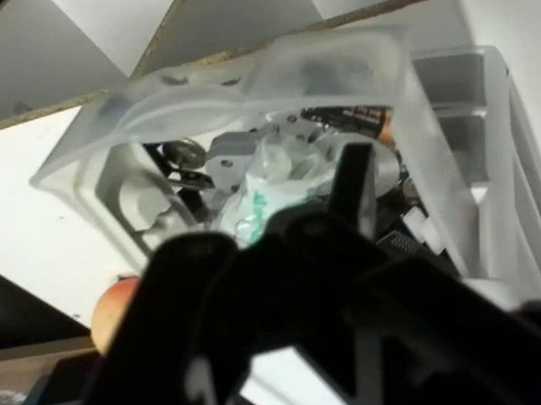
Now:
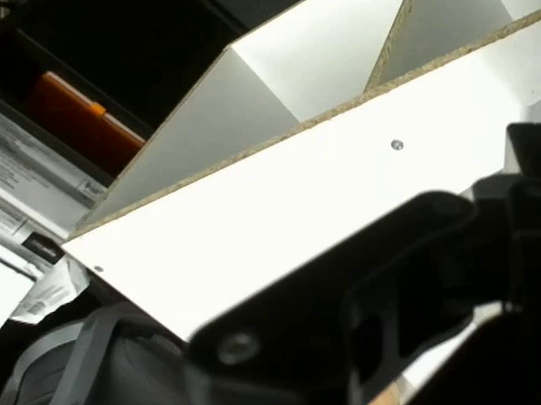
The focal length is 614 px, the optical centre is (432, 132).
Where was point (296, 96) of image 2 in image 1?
[102, 32]
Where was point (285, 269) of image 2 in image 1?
[73, 205]
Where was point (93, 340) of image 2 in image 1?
out of view
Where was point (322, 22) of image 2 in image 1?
out of view
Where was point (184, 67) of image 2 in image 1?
out of view
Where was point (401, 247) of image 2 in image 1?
on the gripper
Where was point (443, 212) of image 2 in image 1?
on the gripper
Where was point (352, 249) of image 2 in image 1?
on the gripper
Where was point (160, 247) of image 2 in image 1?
out of view
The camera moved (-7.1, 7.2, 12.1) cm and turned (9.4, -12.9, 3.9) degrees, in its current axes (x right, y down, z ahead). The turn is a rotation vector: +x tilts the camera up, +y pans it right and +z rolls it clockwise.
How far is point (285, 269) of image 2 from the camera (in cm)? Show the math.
Same point in image 1: (73, 205)
Lens distortion: small
Corrected for the turn = (73, 205) rotated by (-9.4, 12.9, -3.9) degrees = (239, 317)
Parallax in y = 317 - 269 = 48 px
Pixels from centre = 317 - 132 = 185 px
Depth = (focal length * move down - pixels from centre * move ahead) / parallax = (614 * 7.2 - 185 * 12.1) / 48 = (4420.8 - 2238.5) / 48 = 2182.3 / 48 = 45.5 cm
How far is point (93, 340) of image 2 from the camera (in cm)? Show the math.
Same point in image 1: out of view, so can't triangulate
Estimated depth: about 114.2 cm
